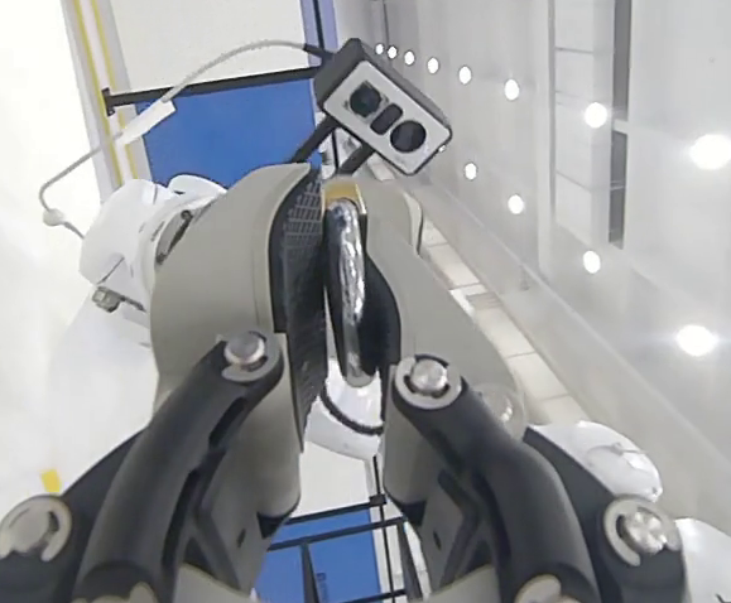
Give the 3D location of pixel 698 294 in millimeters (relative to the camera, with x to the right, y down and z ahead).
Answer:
(2735, -56, 4993)

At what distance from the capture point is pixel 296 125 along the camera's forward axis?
281.5 cm

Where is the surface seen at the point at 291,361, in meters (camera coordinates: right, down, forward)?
(-0.014, 0.011, 0.119)

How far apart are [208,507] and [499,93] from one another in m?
7.406

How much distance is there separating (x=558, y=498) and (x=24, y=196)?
1.611 ft

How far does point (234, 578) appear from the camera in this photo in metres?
0.098

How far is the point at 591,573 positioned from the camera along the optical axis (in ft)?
0.268

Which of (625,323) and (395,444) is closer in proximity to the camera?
(395,444)

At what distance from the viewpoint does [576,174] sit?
6.043 m

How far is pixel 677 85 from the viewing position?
14.689 feet

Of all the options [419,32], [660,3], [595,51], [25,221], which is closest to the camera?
[25,221]

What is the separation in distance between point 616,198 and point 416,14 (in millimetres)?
3966

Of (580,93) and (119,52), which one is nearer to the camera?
(119,52)

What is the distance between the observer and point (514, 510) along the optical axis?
85mm

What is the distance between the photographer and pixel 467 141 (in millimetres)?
7835

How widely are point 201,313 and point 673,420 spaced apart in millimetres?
6370

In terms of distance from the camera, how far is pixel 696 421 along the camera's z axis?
5.515 m

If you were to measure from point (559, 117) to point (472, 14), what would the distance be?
191.7 cm

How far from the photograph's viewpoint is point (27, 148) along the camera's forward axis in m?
0.471

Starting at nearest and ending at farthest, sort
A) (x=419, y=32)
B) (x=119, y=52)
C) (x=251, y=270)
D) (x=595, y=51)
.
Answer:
(x=251, y=270) < (x=119, y=52) < (x=595, y=51) < (x=419, y=32)

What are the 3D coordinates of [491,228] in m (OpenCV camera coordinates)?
(1.653, -0.953, 7.905)

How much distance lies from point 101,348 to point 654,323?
581.0 cm

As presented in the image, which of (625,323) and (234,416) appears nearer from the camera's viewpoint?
(234,416)
